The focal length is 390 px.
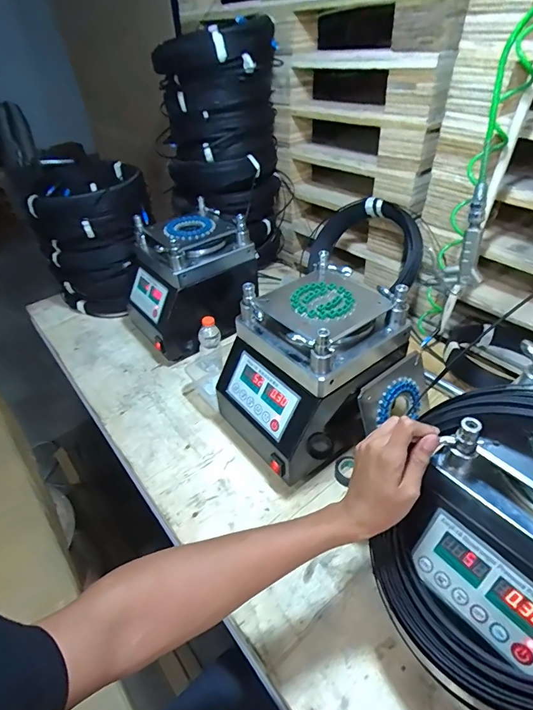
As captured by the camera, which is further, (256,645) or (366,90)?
(366,90)

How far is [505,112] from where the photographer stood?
74.3cm

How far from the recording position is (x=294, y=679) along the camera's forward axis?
0.489m

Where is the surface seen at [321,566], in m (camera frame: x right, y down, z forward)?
(0.081, 0.316, 0.586)

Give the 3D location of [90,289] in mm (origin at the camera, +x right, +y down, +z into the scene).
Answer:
(-487, -182, 1085)

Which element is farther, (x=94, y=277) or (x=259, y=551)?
(x=94, y=277)

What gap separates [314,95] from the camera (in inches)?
46.47

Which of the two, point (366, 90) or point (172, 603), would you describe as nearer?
point (172, 603)

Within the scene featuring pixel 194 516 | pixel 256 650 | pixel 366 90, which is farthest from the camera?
pixel 366 90

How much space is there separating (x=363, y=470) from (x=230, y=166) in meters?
0.986

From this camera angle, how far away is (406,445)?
40.8cm

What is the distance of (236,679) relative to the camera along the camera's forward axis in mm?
557

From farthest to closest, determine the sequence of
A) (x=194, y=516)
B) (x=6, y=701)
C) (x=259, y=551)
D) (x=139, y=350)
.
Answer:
1. (x=139, y=350)
2. (x=194, y=516)
3. (x=259, y=551)
4. (x=6, y=701)

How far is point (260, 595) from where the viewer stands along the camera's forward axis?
1.848 ft

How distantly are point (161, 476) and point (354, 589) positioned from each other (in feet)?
1.225

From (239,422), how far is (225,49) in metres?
0.892

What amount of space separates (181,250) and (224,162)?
45.4 centimetres

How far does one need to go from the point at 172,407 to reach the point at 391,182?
787 millimetres

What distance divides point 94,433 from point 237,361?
3.832 ft

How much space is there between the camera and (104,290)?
1.083 meters

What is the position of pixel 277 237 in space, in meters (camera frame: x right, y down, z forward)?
(0.035, -0.384, 1.277)

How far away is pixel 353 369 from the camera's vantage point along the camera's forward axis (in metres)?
0.604

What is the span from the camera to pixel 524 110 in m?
0.690
